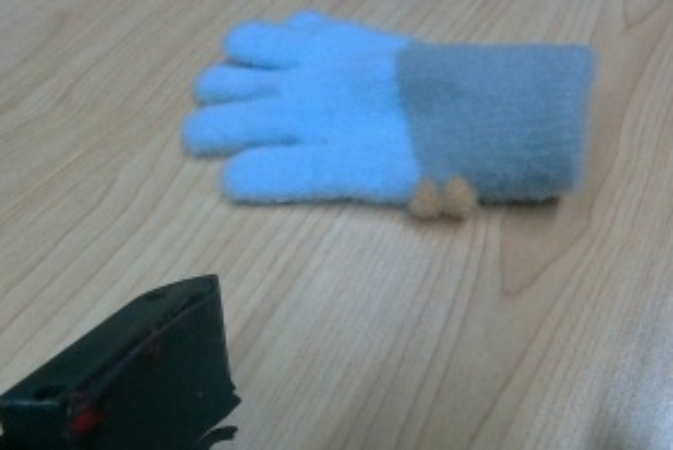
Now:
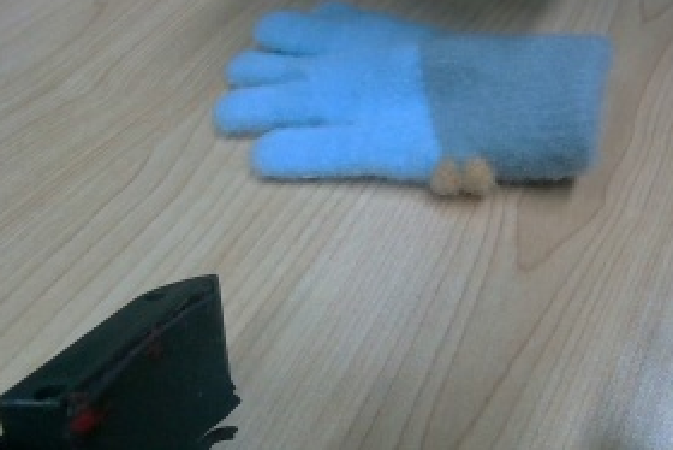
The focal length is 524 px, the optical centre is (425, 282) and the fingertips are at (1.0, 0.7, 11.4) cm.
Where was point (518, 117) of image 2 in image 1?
[499, 134]
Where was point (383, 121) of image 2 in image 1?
[359, 140]
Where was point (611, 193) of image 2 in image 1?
[598, 212]
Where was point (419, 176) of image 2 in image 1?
[398, 198]
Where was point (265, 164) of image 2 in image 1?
[237, 187]
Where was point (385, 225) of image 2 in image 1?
[363, 250]
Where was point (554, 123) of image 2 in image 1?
[536, 141]
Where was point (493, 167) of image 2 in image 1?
[475, 187]
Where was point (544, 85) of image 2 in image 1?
[526, 100]
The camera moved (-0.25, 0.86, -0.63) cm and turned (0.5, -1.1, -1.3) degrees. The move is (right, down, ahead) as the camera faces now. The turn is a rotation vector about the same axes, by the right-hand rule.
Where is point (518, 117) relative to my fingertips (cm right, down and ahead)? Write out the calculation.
Match in image 1: (499, 134)
Lens distortion: small
With the camera's turn undone = (499, 134) rotated by (-0.5, 1.1, 1.3) degrees = (512, 140)
Disparity in y = 140 - 117 = 23 px
Pixels from centre = 140 - 282 = -142 px
Depth = (focal length · move down - pixels from centre · move ahead) / disparity = (524 · 0.86 - (-142) · (-0.63)) / 23 = (450.64 - 89.46) / 23 = 361.18 / 23 = 15.7 cm
Right of the camera = (x - centre x) · depth / focal length = (518 - 425) · 15.7 / 524 = 2.8 cm
Down from the camera = (y - centre y) · depth / focal length = (117 - 282) · 15.7 / 524 = -4.9 cm
Offset = (right, down, depth) - fingertips = (2.8, -4.9, 15.7) - (1.0, 0.7, 11.4) = (1.8, -5.6, 4.3) cm
Would the fingertips close on that exact spot? no
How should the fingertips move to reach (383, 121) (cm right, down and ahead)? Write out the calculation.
Match in image 1: (359, 140)
Lens distortion: small
With the camera's turn undone = (359, 140) rotated by (-0.5, 1.1, 1.3) degrees = (373, 144)
Disparity in y = 144 - 121 = 23 px
Pixels from centre = 144 - 282 = -138 px
Depth = (focal length · move down - pixels from centre · move ahead) / disparity = (524 · 0.86 - (-138) · (-0.63)) / 23 = (450.64 - 86.94) / 23 = 363.7 / 23 = 15.8 cm
Right of the camera = (x - centre x) · depth / focal length = (383 - 425) · 15.8 / 524 = -1.3 cm
Down from the camera = (y - centre y) · depth / focal length = (121 - 282) · 15.8 / 524 = -4.9 cm
Offset = (right, down, depth) - fingertips = (-1.3, -4.9, 15.8) - (1.0, 0.7, 11.4) = (-2.3, -5.6, 4.4) cm
Would the fingertips close on that exact spot? no
